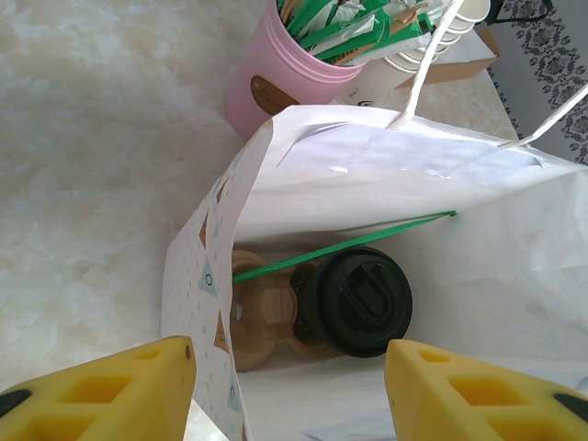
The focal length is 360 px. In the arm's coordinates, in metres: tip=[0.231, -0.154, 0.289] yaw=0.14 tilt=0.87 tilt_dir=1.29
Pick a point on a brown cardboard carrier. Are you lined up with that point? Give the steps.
Brown cardboard carrier: pixel (252, 317)
Where the gripper would land if lowered straight down: (236, 352)
Gap right in the image ≈ 0.080 m
Gap up in the image ≈ 0.028 m
Image right, in the arm's axes = (cos(yaw), sin(yaw)) = (cos(0.14), sin(0.14)) = (0.990, 0.140)
Image up, in the arm's axes = (-sin(yaw), cos(yaw)) = (-0.140, 0.990)
Move = gap right × image right + gap up × image up = 0.080 × (0.990, 0.140) + 0.028 × (-0.140, 0.990) = (0.075, 0.039) m
Goal = tip + move = (0.231, -0.154) + (0.075, 0.039) = (0.306, -0.115) m
Distance to move = √(0.075² + 0.039²) = 0.085 m
Lined up (within 0.02 m)? 0.085 ≥ 0.02, so no
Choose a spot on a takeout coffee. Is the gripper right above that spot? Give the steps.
Takeout coffee: pixel (358, 299)
Where the gripper would land if lowered straight down: (236, 352)
Gap right in the image ≈ 0.126 m
Gap up in the image ≈ 0.036 m
Image right, in the arm's axes = (cos(yaw), sin(yaw)) = (cos(0.14), sin(0.14)) = (0.990, 0.140)
Image up, in the arm's axes = (-sin(yaw), cos(yaw)) = (-0.140, 0.990)
Move = gap right × image right + gap up × image up = 0.126 × (0.990, 0.140) + 0.036 × (-0.140, 0.990) = (0.120, 0.053) m
Goal = tip + move = (0.231, -0.154) + (0.120, 0.053) = (0.351, -0.101) m
Distance to move = √(0.120² + 0.053²) = 0.131 m
Lined up (within 0.02 m)? 0.131 ≥ 0.02, so no
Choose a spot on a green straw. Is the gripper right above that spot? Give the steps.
Green straw: pixel (349, 243)
Where the gripper would land if lowered straight down: (236, 352)
Gap right in the image ≈ 0.126 m
Gap up in the image ≈ 0.081 m
Image right, in the arm's axes = (cos(yaw), sin(yaw)) = (cos(0.14), sin(0.14)) = (0.990, 0.140)
Image up, in the arm's axes = (-sin(yaw), cos(yaw)) = (-0.140, 0.990)
Move = gap right × image right + gap up × image up = 0.126 × (0.990, 0.140) + 0.081 × (-0.140, 0.990) = (0.113, 0.098) m
Goal = tip + move = (0.231, -0.154) + (0.113, 0.098) = (0.344, -0.056) m
Distance to move = √(0.113² + 0.098²) = 0.150 m
Lined up (within 0.02 m)? 0.150 ≥ 0.02, so no
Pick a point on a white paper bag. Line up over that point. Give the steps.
White paper bag: pixel (367, 175)
Where the gripper would land if lowered straight down: (236, 352)
Gap right in the image ≈ 0.078 m
Gap up in the image ≈ 0.095 m
Image right, in the arm's axes = (cos(yaw), sin(yaw)) = (cos(0.14), sin(0.14)) = (0.990, 0.140)
Image up, in the arm's axes = (-sin(yaw), cos(yaw)) = (-0.140, 0.990)
Move = gap right × image right + gap up × image up = 0.078 × (0.990, 0.140) + 0.095 × (-0.140, 0.990) = (0.064, 0.105) m
Goal = tip + move = (0.231, -0.154) + (0.064, 0.105) = (0.295, -0.049) m
Distance to move = √(0.064² + 0.105²) = 0.123 m
Lined up to begin with (within 0.02 m)? 0.123 ≥ 0.02, so no
